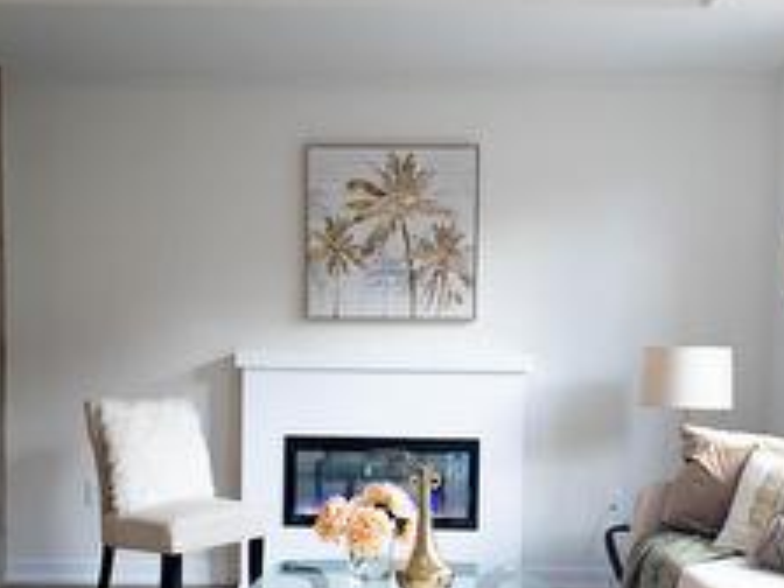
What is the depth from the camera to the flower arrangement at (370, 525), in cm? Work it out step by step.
Opposite edges: (312, 526), (415, 526)
Physical span across the view ≈ 29.6 cm
Span in the image = 415 − 312 = 103 px
Focal length ≈ 1010 px
Distance = focal length × physical span / span in the image = 1010 × 29.6 / 103 = 290.3 cm
